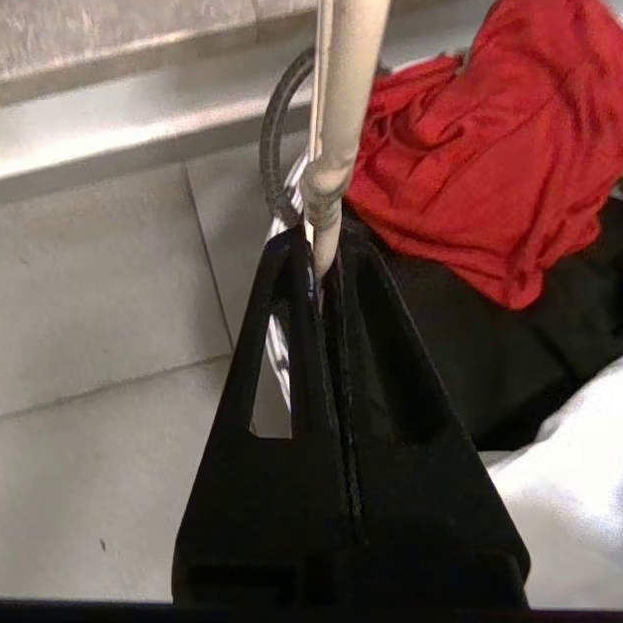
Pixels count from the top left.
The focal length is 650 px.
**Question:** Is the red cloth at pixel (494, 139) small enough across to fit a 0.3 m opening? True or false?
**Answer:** True

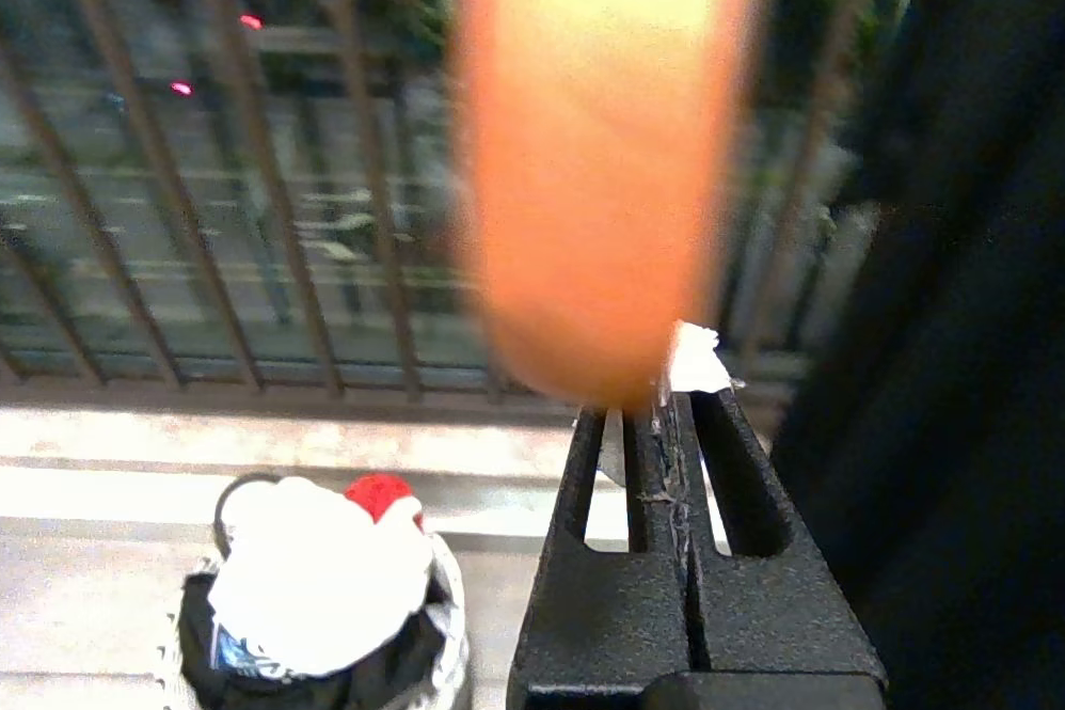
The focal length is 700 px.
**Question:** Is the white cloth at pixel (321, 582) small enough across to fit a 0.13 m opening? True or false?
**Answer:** False

